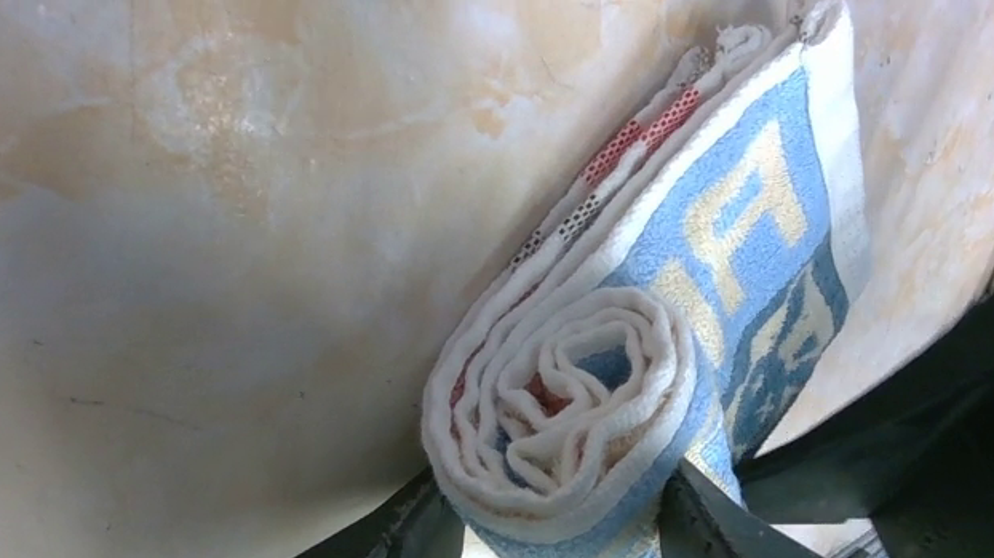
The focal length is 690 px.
Is the gripper to the left of the towel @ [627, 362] in the image?
yes
how much further does the gripper need to advance to be level with the towel
Use millimetres. Just the number.
9
